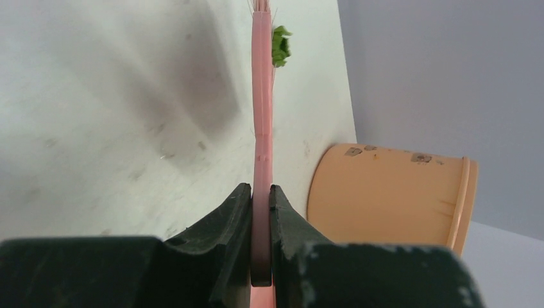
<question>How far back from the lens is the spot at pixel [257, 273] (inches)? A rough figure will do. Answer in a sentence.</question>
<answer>Looking through the camera, the spot at pixel [257, 273] is about 4 in away.</answer>
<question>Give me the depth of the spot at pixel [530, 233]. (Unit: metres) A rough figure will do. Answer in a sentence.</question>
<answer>Relative to the camera, the spot at pixel [530, 233] sits at a depth of 0.75 m.</answer>
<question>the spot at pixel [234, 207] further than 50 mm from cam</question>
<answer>yes</answer>
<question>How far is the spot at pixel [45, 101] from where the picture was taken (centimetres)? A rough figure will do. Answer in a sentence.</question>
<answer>The spot at pixel [45, 101] appears at a camera distance of 16 cm.</answer>
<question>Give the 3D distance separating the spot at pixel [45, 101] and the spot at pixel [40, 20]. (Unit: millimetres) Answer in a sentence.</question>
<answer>The real-world distance between the spot at pixel [45, 101] and the spot at pixel [40, 20] is approximately 44 mm.</answer>
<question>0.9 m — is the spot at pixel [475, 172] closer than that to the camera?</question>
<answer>yes</answer>
